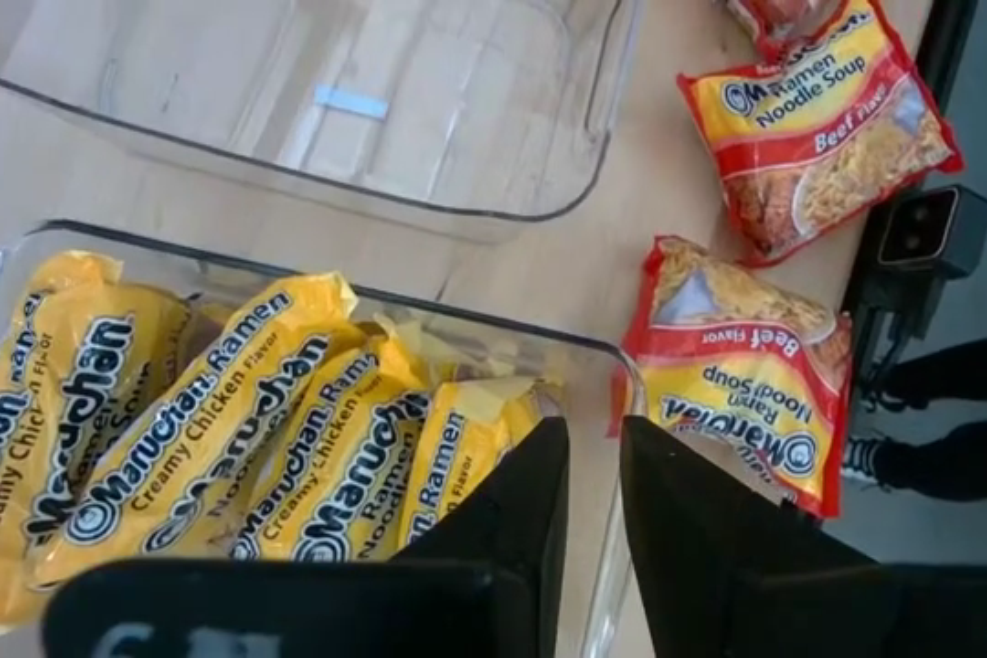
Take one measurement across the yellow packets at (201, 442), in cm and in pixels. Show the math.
True size ≈ 4.6 cm
Opposite edges: (152, 407), (254, 479)
Apparent size = √((254 − 152)² + (479 − 407)²) = 125 px
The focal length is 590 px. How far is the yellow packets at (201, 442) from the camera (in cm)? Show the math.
Depth = focal length × true size ÷ apparent size = 590 × 4.6 ÷ 125 = 21.7 cm
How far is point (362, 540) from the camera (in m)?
0.230
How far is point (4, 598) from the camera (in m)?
0.187
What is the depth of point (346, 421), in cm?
22.3
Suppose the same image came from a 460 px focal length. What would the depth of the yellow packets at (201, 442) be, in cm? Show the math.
Depth = focal length × true size ÷ apparent size = 460 × 4.6 ÷ 125 = 16.9 cm
